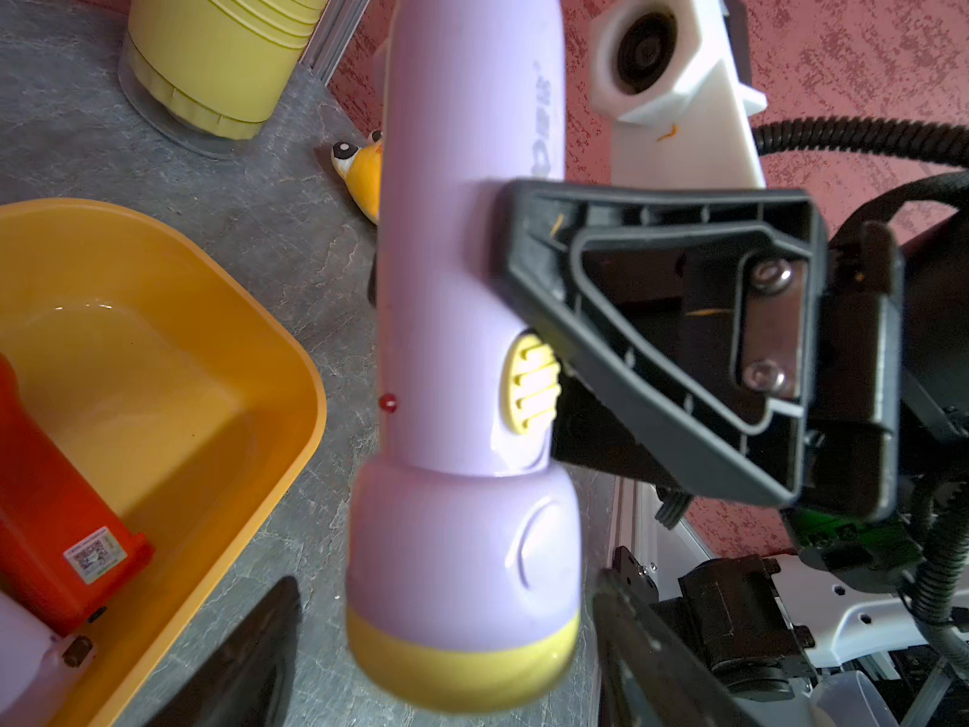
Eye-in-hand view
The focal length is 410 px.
> Which way and how far, horizontally and vertically, to line the fingers up with the plush toy?
A. right by 99 millimetres and down by 67 millimetres B. left by 99 millimetres and up by 67 millimetres C. left by 99 millimetres and down by 67 millimetres D. right by 99 millimetres and up by 67 millimetres
B
> How far forward must the end effector still travel before its fingertips draw even with the plush toy?
A. 427 millimetres B. 282 millimetres
A
